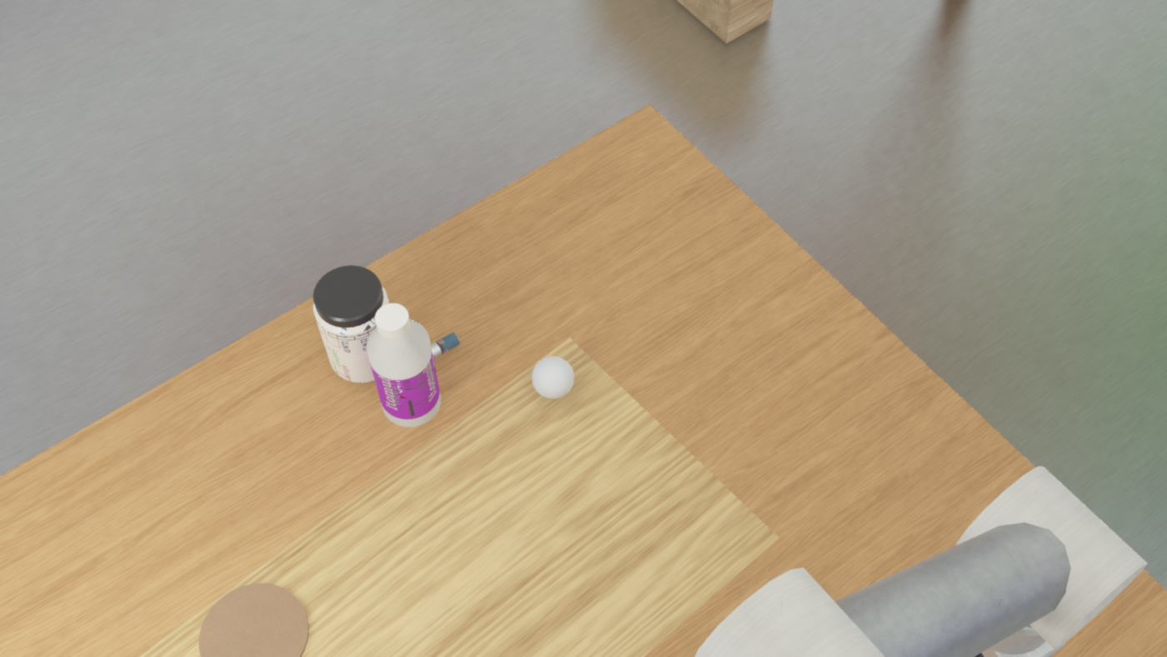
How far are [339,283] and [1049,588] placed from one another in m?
0.742

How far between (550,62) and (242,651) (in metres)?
1.782

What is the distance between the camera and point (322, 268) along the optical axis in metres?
2.407

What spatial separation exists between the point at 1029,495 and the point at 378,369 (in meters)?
0.640

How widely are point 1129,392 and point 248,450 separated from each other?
5.309 feet

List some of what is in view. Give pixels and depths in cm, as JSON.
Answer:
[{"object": "ball", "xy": [553, 377], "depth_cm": 125.8}, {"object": "jar", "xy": [348, 318], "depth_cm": 120.8}]

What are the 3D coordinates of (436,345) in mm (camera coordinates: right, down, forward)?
(-150, 17, 1309)

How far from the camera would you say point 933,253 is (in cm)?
241.5

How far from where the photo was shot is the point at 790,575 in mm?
598

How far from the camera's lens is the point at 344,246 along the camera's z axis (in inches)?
95.86

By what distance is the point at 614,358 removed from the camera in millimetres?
1316

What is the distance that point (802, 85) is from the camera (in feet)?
8.713

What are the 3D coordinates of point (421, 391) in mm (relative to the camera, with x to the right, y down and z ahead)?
(-155, 60, 1228)

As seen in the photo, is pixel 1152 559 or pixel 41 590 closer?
pixel 41 590

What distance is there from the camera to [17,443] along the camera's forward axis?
2.207 m

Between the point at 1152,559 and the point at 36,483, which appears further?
the point at 1152,559

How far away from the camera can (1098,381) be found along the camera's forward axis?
2.260 meters

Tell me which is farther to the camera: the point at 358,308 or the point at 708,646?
the point at 358,308
